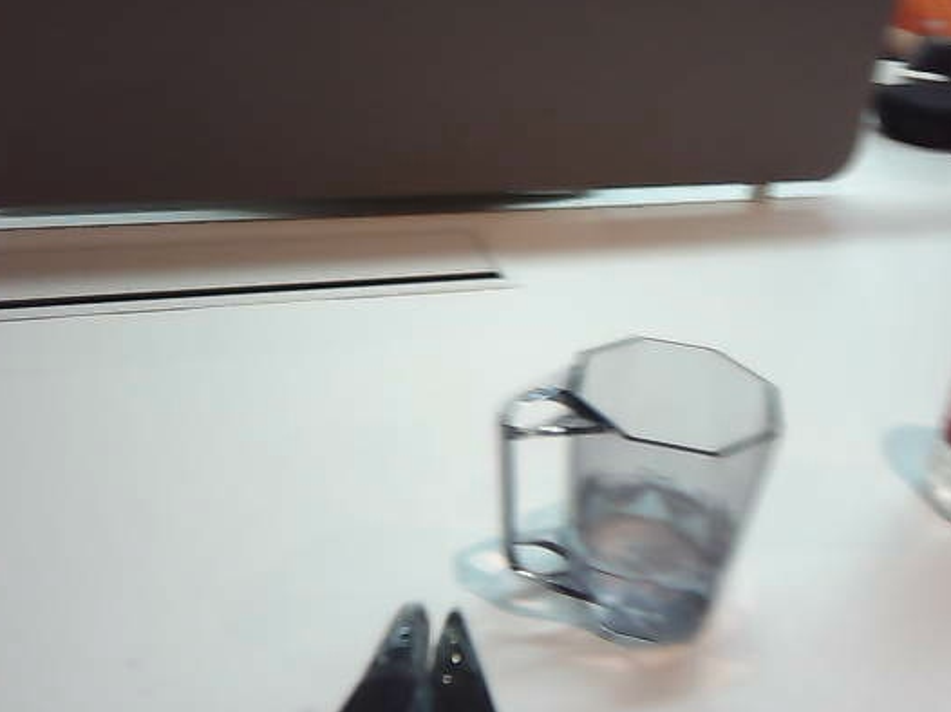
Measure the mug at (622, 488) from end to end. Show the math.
Real span: about 12.5 cm
Edge pixels: (582, 628), (665, 340)
Apparent span = sqrt((665 - 582)^2 + (628 - 340)^2) = 300 px
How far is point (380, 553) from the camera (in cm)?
36.8
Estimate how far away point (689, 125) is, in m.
0.766
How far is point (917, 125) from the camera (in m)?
1.070
